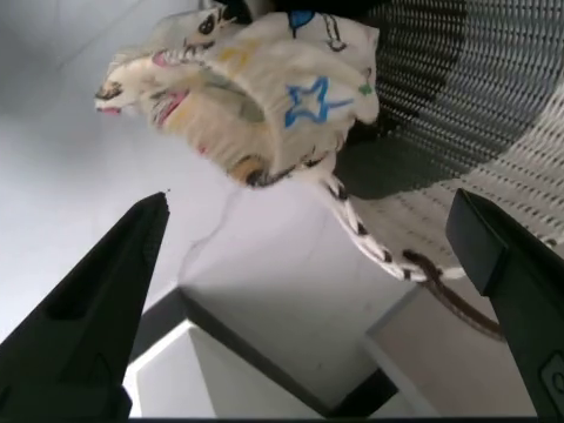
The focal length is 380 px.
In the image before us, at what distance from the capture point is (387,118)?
2.043 feet

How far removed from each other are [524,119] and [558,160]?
7.9 centimetres

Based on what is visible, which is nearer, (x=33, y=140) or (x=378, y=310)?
(x=33, y=140)

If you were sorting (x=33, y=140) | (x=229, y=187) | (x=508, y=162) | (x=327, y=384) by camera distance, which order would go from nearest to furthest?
(x=508, y=162), (x=33, y=140), (x=229, y=187), (x=327, y=384)

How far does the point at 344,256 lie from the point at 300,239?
6.02 inches

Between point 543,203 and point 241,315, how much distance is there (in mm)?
651

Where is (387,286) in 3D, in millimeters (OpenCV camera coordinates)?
(293, 209, 1062)

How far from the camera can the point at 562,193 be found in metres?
0.42

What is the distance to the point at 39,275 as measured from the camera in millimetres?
640

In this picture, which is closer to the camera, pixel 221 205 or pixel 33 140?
pixel 33 140

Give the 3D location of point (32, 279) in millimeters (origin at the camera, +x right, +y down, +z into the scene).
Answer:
(-425, 115, 638)

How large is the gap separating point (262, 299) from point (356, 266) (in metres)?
0.26

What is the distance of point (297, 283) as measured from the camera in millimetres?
906

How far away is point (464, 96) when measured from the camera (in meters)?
0.57

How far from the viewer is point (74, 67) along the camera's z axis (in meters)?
0.52

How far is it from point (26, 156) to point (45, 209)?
3.53 inches

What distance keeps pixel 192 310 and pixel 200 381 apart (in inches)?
7.25

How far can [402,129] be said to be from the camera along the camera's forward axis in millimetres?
594

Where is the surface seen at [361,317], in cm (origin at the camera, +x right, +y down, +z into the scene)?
(22.4, 30.2, 107.9)

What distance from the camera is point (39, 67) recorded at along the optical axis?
50.2cm

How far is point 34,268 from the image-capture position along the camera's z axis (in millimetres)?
631

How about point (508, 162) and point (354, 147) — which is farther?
point (354, 147)

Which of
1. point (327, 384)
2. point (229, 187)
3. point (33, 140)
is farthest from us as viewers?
point (327, 384)
